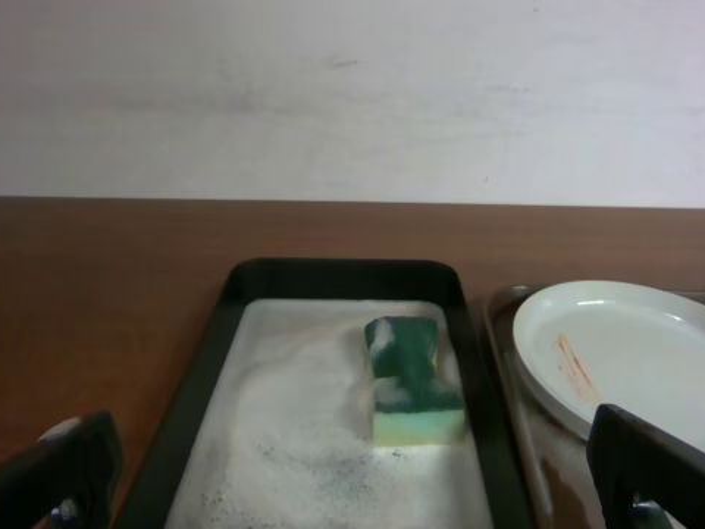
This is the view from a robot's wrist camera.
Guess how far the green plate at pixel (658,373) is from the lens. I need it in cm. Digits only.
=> 34.6
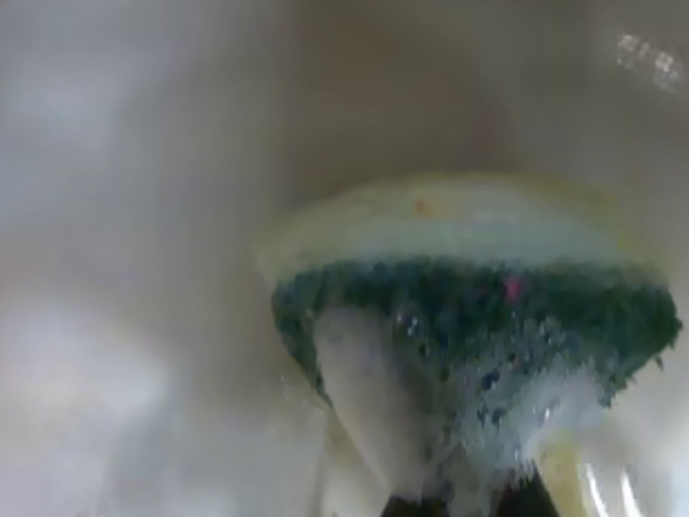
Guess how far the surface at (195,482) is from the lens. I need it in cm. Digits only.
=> 11.9
